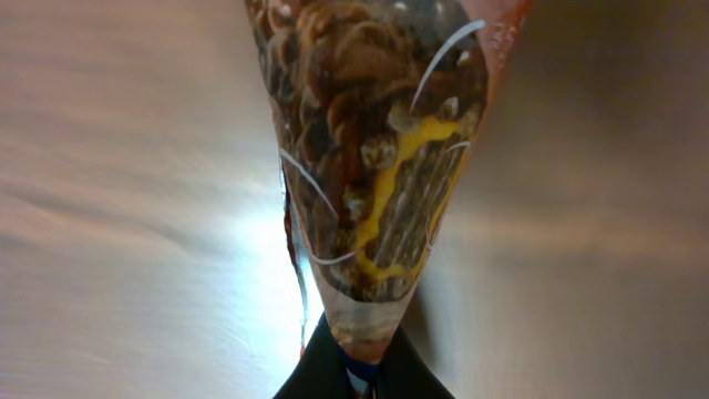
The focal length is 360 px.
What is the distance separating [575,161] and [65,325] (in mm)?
212

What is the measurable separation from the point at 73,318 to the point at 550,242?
195 mm

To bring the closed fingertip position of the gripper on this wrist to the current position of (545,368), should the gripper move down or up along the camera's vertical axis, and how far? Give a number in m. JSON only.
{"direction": "down", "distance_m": 0.036}

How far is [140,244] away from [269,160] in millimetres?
63

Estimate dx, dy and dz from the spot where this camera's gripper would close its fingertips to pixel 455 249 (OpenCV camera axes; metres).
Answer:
(0.039, -0.016, 0.038)

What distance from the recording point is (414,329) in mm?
145

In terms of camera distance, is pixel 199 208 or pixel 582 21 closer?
pixel 582 21

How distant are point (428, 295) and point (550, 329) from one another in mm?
51

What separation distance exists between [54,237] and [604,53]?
0.20m

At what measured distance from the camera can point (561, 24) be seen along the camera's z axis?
0.353ft

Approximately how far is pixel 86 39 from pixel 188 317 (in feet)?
0.35

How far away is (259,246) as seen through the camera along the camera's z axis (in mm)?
137

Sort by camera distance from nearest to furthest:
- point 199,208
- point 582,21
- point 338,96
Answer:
point 338,96
point 582,21
point 199,208

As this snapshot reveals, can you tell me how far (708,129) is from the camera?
115mm

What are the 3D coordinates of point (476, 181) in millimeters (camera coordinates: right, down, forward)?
(43, -6, 124)

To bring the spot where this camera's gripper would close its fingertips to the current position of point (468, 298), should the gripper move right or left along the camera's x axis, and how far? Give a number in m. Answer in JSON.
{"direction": "right", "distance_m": 0.046}

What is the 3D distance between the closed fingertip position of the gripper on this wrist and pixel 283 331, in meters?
0.06

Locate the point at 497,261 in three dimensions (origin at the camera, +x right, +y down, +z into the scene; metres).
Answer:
(0.055, 0.023, 0.134)

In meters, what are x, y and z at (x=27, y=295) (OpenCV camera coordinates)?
(-0.136, 0.041, 0.149)

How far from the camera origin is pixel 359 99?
0.197 feet

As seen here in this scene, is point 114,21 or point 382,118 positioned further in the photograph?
point 114,21

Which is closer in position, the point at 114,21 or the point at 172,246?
the point at 114,21

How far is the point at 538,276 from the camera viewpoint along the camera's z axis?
135 mm

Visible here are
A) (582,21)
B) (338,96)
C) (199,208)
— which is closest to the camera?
(338,96)

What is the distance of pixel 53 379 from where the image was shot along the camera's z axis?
0.16 metres

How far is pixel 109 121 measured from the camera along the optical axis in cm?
12.4

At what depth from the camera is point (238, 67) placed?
11.6 centimetres
